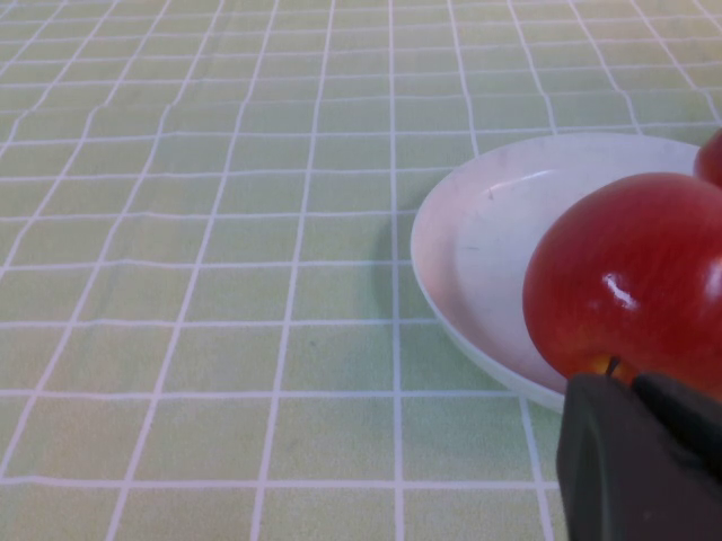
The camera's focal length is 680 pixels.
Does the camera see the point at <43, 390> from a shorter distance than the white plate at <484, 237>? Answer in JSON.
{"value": true}

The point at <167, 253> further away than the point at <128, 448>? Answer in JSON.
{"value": true}

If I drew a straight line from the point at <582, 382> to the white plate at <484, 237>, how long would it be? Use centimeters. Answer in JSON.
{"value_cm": 24.0}

